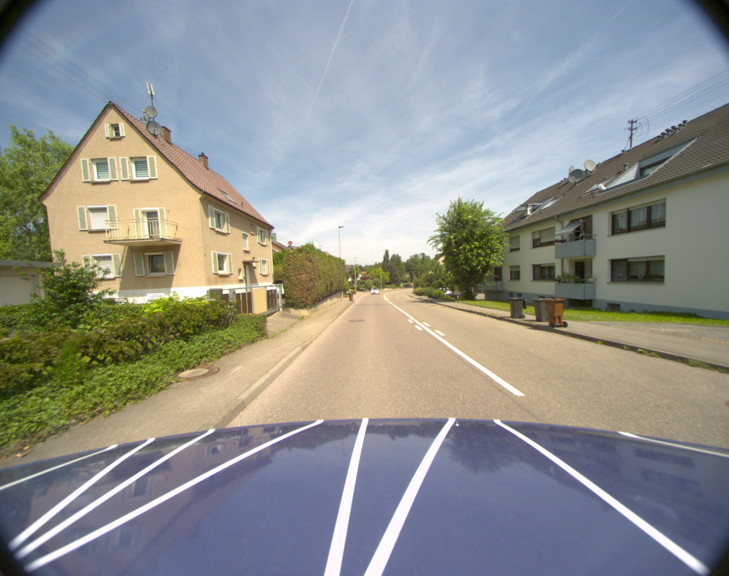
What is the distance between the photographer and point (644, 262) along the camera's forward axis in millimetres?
12957

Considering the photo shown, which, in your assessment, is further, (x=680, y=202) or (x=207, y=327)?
(x=680, y=202)

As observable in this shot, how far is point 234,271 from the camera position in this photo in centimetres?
1785

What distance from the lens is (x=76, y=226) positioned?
14609mm

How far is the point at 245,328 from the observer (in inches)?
288

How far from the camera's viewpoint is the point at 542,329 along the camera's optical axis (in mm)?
9447

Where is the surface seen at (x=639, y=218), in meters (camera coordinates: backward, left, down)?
(-13.35, -14.29, -3.80)

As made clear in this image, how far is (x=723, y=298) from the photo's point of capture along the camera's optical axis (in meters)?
10.0

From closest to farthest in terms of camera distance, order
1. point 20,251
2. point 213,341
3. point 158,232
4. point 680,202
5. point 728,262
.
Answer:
point 213,341, point 728,262, point 680,202, point 158,232, point 20,251

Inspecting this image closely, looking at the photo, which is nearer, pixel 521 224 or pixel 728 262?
pixel 728 262

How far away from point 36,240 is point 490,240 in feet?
111

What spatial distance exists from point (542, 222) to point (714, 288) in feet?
33.1

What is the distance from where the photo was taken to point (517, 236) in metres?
22.9

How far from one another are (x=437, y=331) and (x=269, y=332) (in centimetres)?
645

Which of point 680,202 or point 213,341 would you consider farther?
point 680,202

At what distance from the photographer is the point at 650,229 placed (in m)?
15.1

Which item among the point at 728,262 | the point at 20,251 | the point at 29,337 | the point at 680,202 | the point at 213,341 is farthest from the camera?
the point at 20,251

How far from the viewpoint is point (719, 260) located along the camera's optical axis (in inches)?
398

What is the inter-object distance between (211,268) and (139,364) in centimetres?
1252

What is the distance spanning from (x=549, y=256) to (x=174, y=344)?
22.7m

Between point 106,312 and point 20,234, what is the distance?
805 inches

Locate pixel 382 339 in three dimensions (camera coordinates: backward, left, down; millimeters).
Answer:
(-8477, -556, 1625)

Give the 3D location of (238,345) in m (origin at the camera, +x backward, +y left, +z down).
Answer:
(-6.42, 3.21, 1.36)
